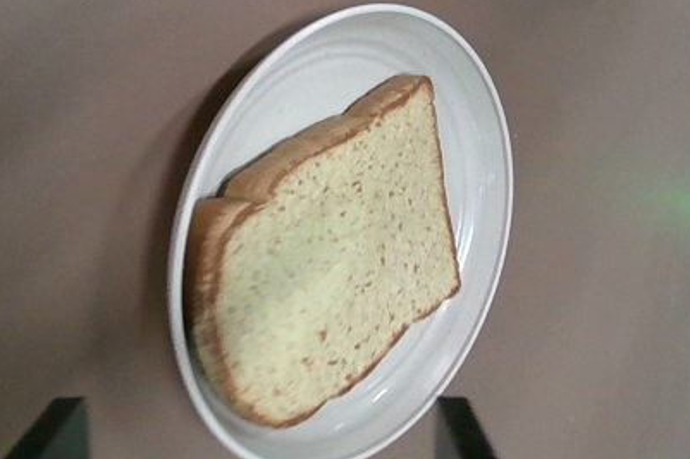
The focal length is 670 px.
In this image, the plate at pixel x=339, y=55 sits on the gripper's right.
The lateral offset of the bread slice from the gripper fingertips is 1.8 cm to the right.
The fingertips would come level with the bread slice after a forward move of 10.0 cm.
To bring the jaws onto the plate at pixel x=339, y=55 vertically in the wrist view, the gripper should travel 9.7 cm up.
